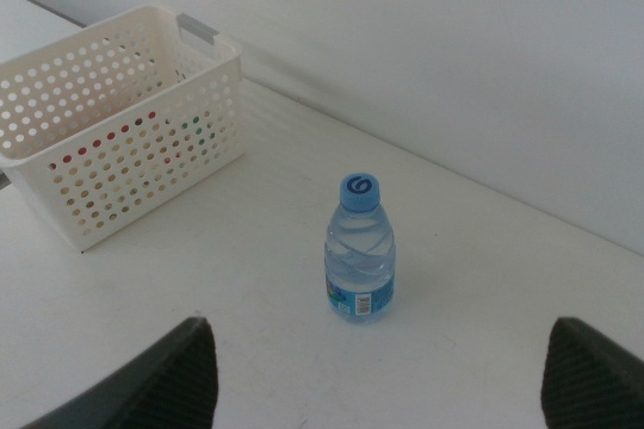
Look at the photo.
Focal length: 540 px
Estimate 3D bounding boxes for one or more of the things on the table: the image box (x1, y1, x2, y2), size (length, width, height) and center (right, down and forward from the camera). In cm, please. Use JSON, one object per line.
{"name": "clear plastic water bottle", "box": [324, 173, 396, 323], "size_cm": [5.6, 3.9, 16.7], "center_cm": [3.3, 4.4, 46.8]}

